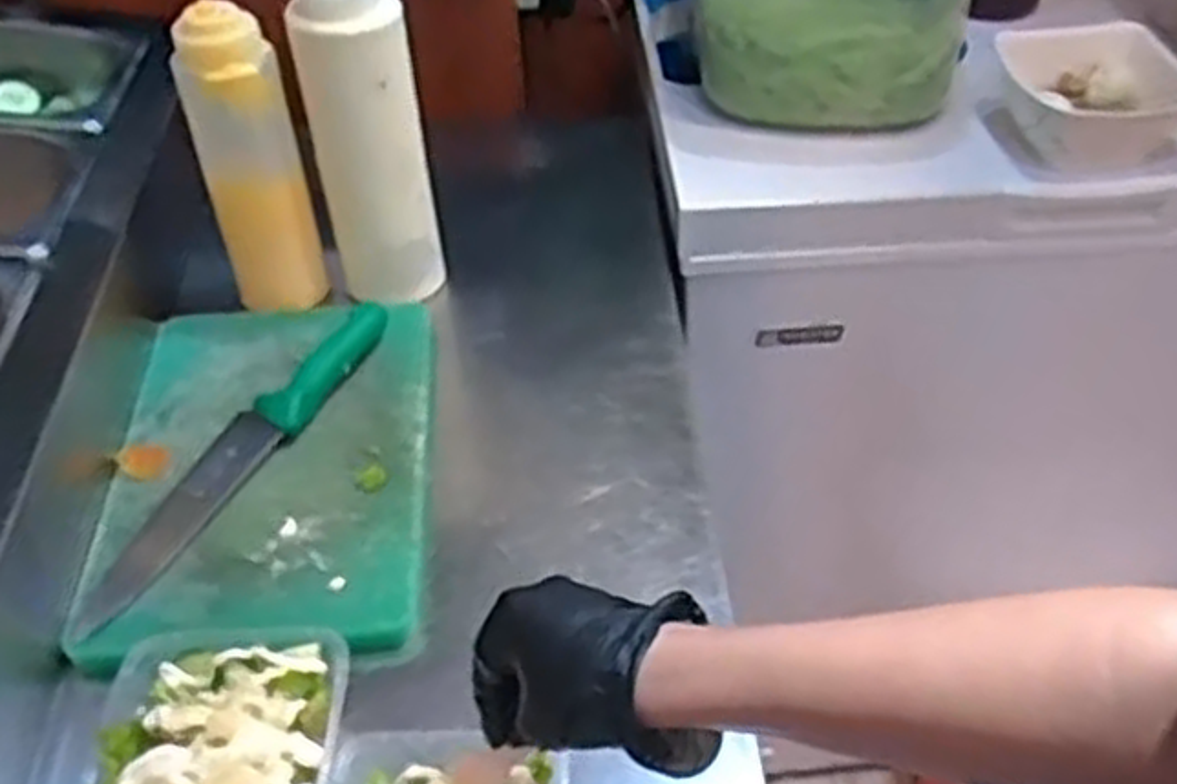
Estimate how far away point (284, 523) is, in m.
0.81
